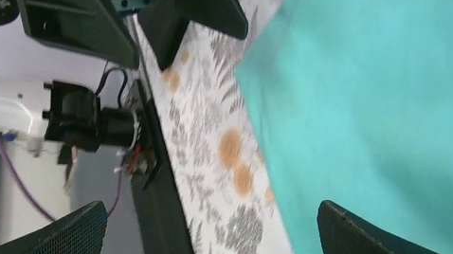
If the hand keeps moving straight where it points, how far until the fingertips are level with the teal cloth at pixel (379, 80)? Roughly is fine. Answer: Around 11 cm.
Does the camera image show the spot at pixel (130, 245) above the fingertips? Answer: No.
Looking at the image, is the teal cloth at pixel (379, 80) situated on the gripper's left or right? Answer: Right.
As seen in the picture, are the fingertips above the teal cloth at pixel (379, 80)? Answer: No.
